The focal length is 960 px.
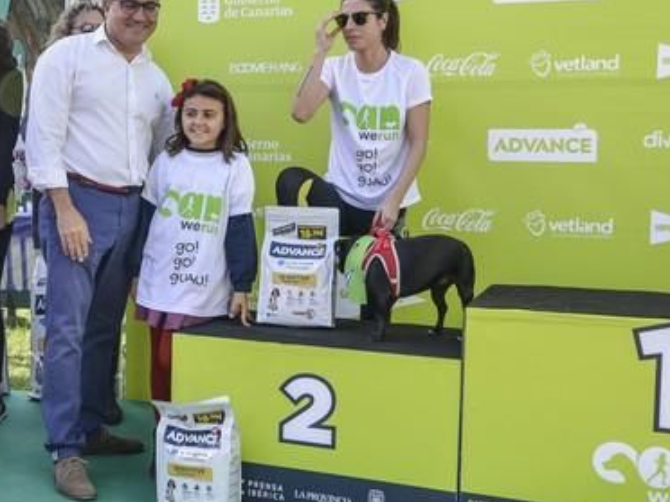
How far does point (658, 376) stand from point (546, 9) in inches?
63.3

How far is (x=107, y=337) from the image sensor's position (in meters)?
2.95

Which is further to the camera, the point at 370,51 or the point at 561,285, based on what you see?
the point at 561,285

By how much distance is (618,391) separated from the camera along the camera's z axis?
2338mm

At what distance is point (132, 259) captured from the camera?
2.92 meters

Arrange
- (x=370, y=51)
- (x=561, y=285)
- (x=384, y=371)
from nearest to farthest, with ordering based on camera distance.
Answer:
(x=384, y=371) < (x=370, y=51) < (x=561, y=285)

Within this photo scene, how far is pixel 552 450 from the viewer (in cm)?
239

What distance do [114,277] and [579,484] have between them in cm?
142

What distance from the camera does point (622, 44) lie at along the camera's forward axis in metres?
3.41

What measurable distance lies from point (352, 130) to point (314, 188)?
0.22 metres

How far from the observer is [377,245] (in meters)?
2.59

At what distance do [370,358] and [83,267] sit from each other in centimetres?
88

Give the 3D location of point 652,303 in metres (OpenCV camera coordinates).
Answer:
(0.81, 0.13, 2.58)

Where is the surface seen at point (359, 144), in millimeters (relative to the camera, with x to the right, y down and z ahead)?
(74, -330, 3007)

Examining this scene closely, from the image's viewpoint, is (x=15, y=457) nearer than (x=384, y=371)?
No

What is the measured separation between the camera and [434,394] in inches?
97.5

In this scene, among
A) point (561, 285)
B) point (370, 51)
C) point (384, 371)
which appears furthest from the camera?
point (561, 285)

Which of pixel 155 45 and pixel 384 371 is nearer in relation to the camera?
pixel 384 371

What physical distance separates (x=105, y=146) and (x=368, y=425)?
3.58ft

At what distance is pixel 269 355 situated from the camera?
8.51 feet

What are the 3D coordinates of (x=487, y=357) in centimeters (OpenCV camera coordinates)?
(37, 26, 242)

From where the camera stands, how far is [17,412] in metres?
3.60

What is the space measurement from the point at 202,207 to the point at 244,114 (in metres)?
1.07
